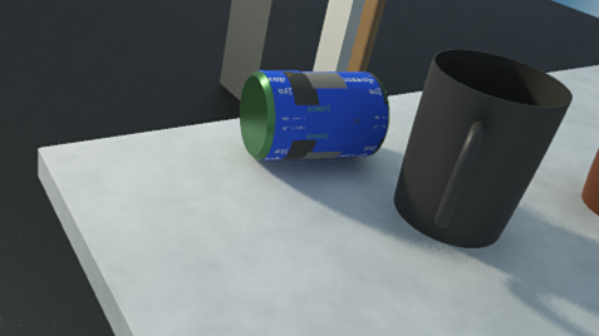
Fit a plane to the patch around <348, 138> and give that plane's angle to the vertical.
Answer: 3 deg
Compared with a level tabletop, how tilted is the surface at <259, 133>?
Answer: 90 deg
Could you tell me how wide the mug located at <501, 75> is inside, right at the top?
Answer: 9 centimeters
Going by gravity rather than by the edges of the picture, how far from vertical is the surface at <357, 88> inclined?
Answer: 66 deg
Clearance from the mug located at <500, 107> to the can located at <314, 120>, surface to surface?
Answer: 2 centimeters
